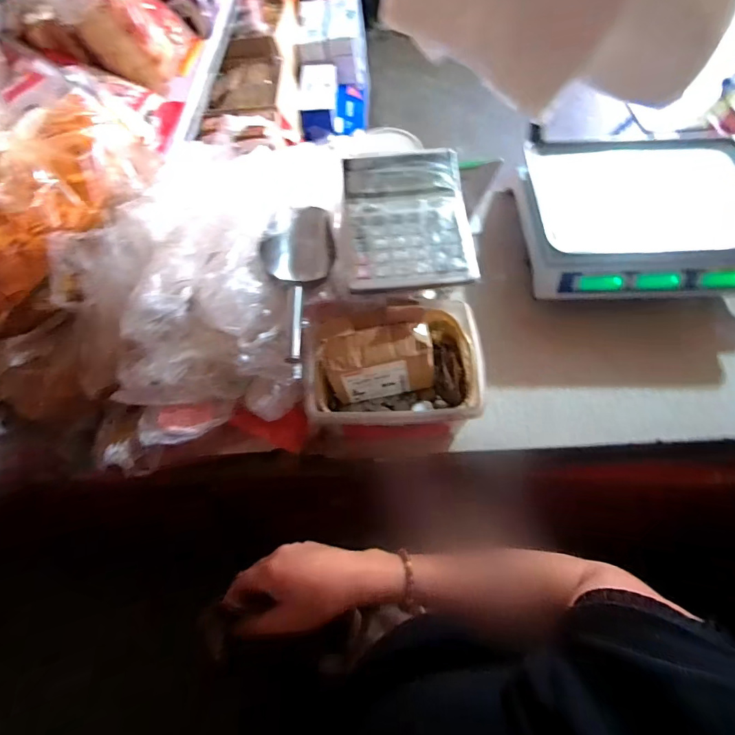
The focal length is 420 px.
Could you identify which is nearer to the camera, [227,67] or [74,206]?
[74,206]

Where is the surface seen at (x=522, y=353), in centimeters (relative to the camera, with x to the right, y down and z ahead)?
(23.7, -2.3, 63.2)

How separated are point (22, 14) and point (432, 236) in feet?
3.393

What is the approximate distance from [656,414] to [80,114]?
3.071 feet

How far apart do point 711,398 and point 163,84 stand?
1.244 m

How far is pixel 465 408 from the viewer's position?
464 millimetres

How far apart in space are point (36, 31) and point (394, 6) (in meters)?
1.034

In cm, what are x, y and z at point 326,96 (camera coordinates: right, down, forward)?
(-17.0, -112.5, 170.8)

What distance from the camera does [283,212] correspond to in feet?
1.885

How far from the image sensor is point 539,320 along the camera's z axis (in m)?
0.646

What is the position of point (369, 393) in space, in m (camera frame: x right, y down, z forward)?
(0.003, 0.032, 0.526)

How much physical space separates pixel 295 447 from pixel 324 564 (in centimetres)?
19.4

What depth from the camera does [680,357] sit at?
1.988ft

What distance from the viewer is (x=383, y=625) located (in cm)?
55.6

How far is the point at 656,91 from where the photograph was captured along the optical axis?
0.245 meters

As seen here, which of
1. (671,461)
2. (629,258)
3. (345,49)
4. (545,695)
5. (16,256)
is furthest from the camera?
(345,49)

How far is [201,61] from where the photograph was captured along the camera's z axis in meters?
1.118

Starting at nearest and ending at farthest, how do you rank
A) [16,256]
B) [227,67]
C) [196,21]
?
[16,256] → [196,21] → [227,67]

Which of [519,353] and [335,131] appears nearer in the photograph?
[519,353]

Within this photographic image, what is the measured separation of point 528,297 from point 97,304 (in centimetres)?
60.9

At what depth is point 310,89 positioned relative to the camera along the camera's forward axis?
169.6 centimetres

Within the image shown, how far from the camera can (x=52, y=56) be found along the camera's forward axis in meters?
0.917
